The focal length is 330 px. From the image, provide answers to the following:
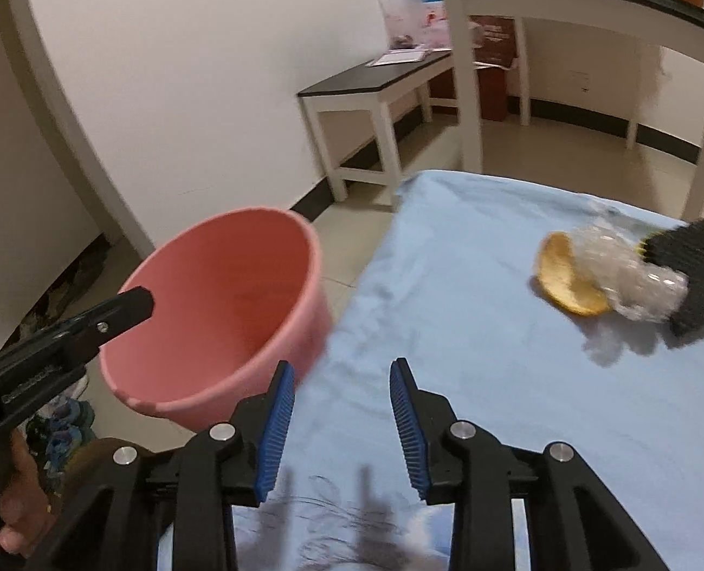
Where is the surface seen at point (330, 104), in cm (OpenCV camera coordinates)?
(-6.3, -56.1, 92.7)

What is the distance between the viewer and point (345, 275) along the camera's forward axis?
0.980 m

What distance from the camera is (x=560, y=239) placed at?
20.9 centimetres

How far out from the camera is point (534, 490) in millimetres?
63

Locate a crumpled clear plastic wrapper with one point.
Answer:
[634, 277]

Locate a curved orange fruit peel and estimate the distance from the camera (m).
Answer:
[567, 275], 0.215 m

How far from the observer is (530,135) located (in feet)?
4.439

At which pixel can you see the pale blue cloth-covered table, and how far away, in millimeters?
[483, 341], 206 millimeters

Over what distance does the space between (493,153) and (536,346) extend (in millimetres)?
1365

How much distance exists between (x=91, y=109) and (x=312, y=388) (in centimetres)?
76.7

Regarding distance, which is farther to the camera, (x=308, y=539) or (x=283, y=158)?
(x=283, y=158)

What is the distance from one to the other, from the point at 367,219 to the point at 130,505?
1135mm

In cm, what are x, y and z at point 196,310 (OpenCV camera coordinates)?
(-18.5, 3.0, 36.6)

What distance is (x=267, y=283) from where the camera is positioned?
0.387 meters

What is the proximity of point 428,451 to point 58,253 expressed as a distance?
2144mm

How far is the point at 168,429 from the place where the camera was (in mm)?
744

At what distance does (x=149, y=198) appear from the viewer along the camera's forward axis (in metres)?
0.696

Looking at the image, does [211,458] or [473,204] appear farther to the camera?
[473,204]

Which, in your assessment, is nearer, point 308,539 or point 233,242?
point 308,539

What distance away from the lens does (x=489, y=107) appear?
1486mm
